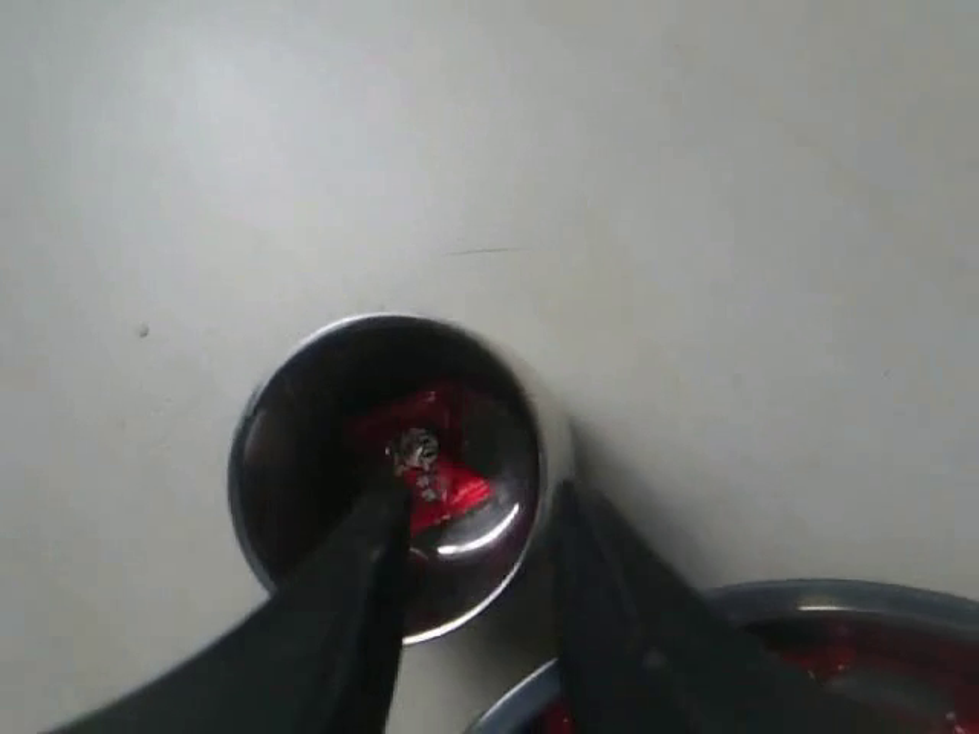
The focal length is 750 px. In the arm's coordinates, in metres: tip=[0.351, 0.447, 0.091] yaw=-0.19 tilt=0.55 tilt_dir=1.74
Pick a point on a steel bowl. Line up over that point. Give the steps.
Steel bowl: at (923, 633)
Where the gripper would land: (543, 501)
Gap right in the image ≈ 0.087 m
Gap up in the image ≈ -0.025 m
Image right, in the arm's axes = (cos(yaw), sin(yaw)) = (cos(-0.19), sin(-0.19)) = (0.982, -0.189)
Image up, in the arm's axes = (-sin(yaw), cos(yaw)) = (0.189, 0.982)
Move = gap right × image right + gap up × image up = 0.087 × (0.982, -0.189) + (-0.025) × (0.189, 0.982) = (0.081, -0.041) m
Target = tip + move = (0.351, 0.447) + (0.081, -0.041) = (0.432, 0.406) m
Distance to move = √(0.081² + (-0.041)²) = 0.091 m
Lined up before moving (within 0.02 m)? 0.091 ≥ 0.02, so no
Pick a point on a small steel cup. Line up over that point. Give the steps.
Small steel cup: at (294, 473)
Where the gripper would land: (543, 501)
Gap right in the image ≈ -0.052 m
Gap up in the image ≈ 0.007 m
Image right, in the arm's axes = (cos(yaw), sin(yaw)) = (cos(-0.19), sin(-0.19)) = (0.982, -0.189)
Image up, in the arm's axes = (-sin(yaw), cos(yaw)) = (0.189, 0.982)
Move = gap right × image right + gap up × image up = -0.052 × (0.982, -0.189) + 0.007 × (0.189, 0.982) = (-0.050, 0.017) m
Target = tip + move = (0.351, 0.447) + (-0.050, 0.017) = (0.301, 0.464) m
Distance to move = √((-0.050)² + 0.017²) = 0.053 m
Lined up before moving (within 0.02 m)? 0.053 ≥ 0.02, so no
